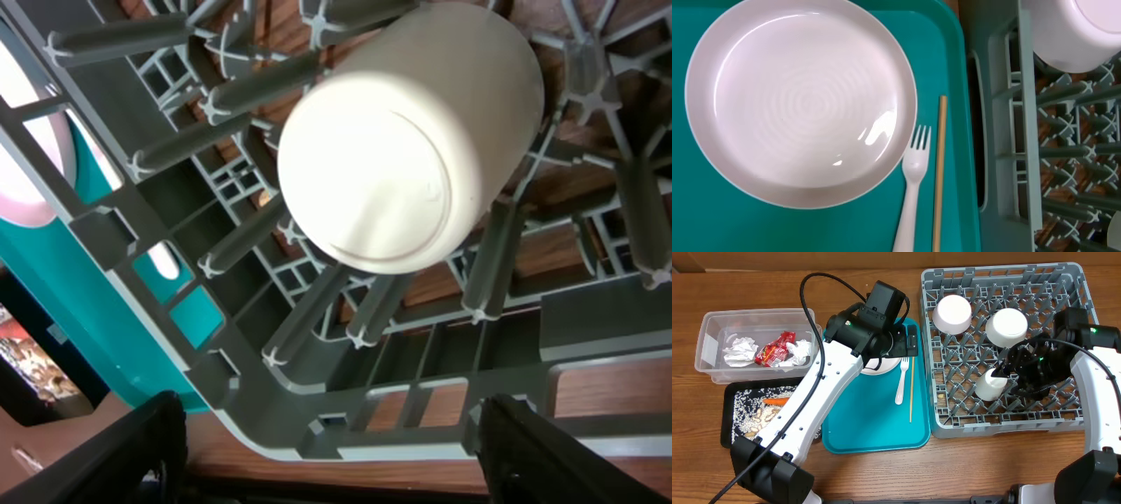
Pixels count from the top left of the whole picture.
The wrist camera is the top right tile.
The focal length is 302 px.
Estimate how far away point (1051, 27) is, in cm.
24.5
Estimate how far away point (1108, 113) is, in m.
0.332
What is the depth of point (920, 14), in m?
0.295
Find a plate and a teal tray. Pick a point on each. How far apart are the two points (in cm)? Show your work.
Plate: pixel (802, 97), depth ≈ 27.0 cm
Teal tray: pixel (672, 231), depth ≈ 25.4 cm
Difference in the image plane ≈ 15.7 cm
Depth difference = 27.0 - 25.4 = 1.6 cm
Distance = √(difference in the image plane² + depth difference²) = √(15.7² + 1.6²) = 15.8 cm
